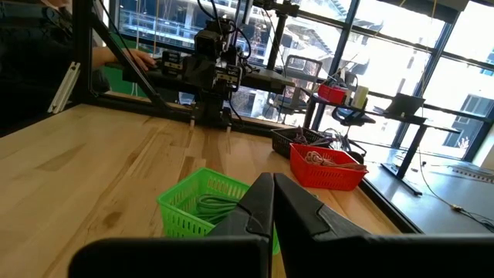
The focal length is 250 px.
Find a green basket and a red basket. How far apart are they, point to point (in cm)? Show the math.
Green basket: at (206, 181), depth: about 38.0 cm
Red basket: at (321, 177), depth: about 52.2 cm
Gap across the image: about 21.5 cm
Depth gap = 52.2 - 38.0 = 14.2 cm
Straight-line distance = sqrt(gap across the image^2 + depth gap^2) = sqrt(21.5^2 + 14.2^2) = 25.8 cm
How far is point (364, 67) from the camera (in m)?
3.647
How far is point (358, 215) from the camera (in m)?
0.474
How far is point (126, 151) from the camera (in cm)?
49.0
